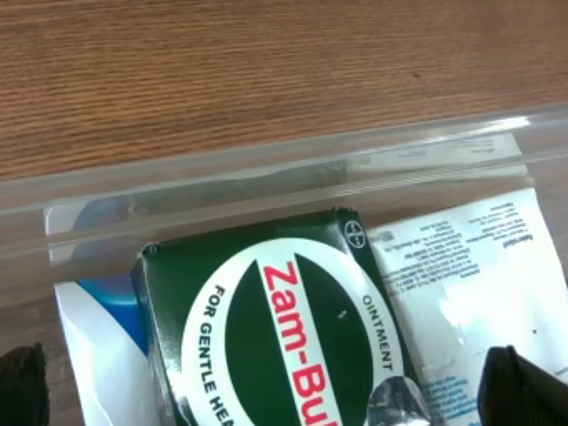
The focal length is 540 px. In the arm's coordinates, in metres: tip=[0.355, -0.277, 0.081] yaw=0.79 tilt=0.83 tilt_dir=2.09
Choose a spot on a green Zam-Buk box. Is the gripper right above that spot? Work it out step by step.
Green Zam-Buk box: at (287, 373)
Where the gripper would land: (224, 373)
Gap right in the image ≈ 0.015 m
Gap up in the image ≈ 0.001 m
Image right, in the arm's axes = (cos(yaw), sin(yaw)) = (cos(0.79), sin(0.79)) = (0.704, 0.710)
Image up, in the arm's axes = (-sin(yaw), cos(yaw)) = (-0.710, 0.704)
Move = gap right * image right + gap up * image up = 0.015 * (0.704, 0.710) + 0.001 * (-0.710, 0.704) = (0.010, 0.011) m
Target = tip + move = (0.355, -0.277) + (0.010, 0.011) = (0.365, -0.266) m
Distance to move = sqrt(0.010^2 + 0.011^2) = 0.015 m
Lined up (within 0.02 m)? 0.015 < 0.02, so yes
